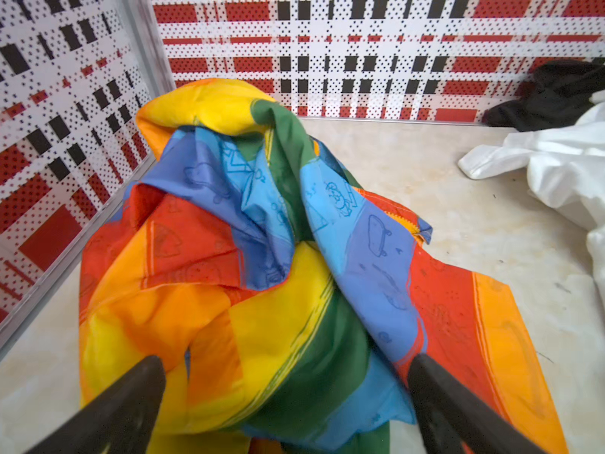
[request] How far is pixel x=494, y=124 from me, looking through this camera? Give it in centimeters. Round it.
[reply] About 45cm from the camera.
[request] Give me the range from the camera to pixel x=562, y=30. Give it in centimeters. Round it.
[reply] 39cm from the camera.
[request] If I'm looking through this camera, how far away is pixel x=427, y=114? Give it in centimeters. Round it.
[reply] Approximately 48cm.
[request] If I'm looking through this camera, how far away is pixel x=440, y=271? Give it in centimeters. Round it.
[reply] I'd estimate 23cm.
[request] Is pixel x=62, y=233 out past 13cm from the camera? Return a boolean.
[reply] True
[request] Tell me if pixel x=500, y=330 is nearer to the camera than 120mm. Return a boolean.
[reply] False
